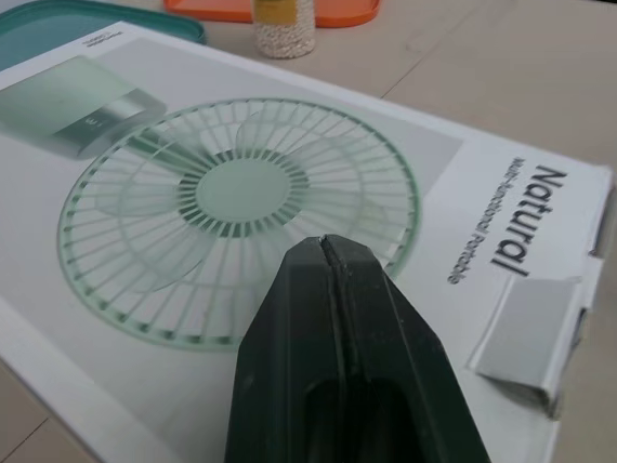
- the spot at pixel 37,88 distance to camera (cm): 18
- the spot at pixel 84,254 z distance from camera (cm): 12
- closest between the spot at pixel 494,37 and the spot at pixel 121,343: spot at pixel 121,343
